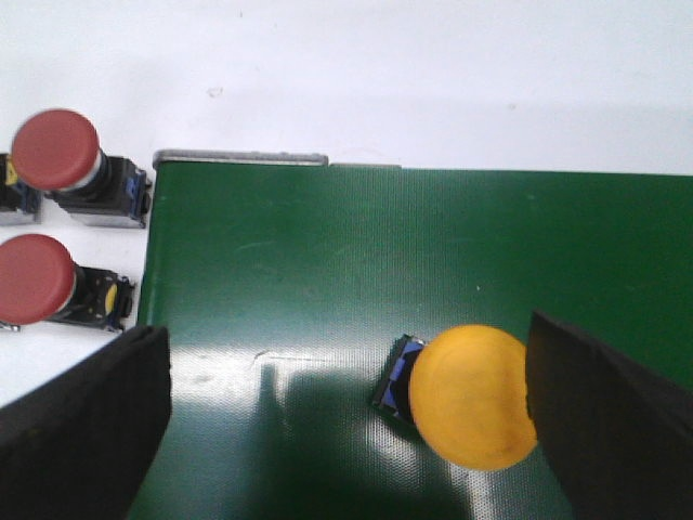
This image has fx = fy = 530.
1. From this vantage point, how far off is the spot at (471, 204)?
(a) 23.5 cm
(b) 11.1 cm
a
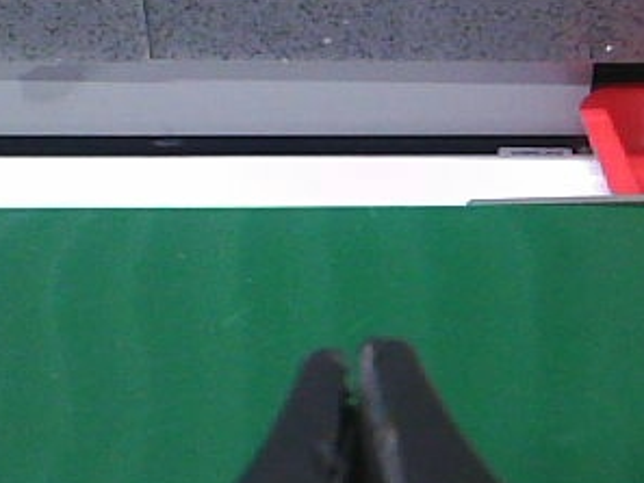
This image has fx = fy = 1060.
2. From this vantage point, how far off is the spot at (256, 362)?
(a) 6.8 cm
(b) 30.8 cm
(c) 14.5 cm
b
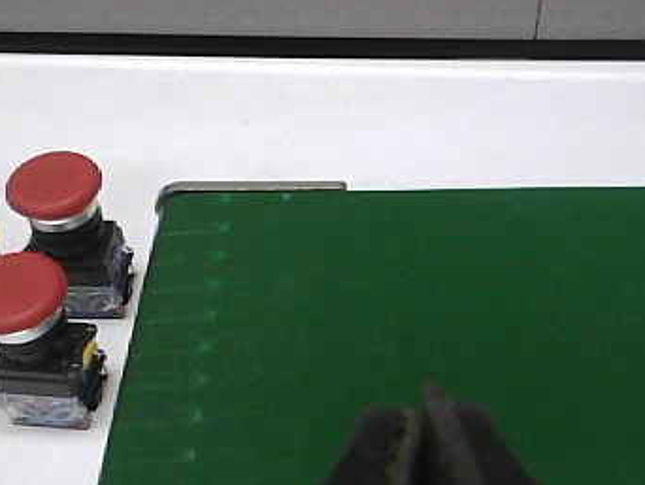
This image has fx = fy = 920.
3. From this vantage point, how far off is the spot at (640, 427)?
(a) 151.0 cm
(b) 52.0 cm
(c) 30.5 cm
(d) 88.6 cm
c
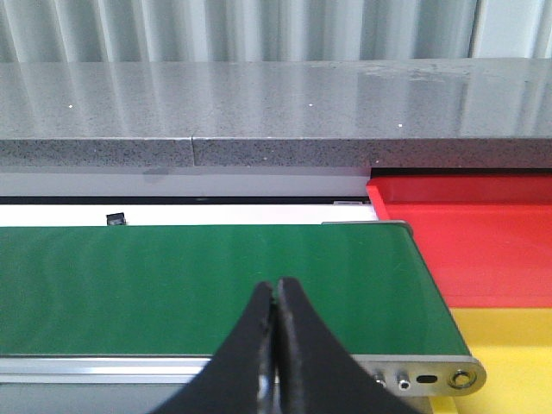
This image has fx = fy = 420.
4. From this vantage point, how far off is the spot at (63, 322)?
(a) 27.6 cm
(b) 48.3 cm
a
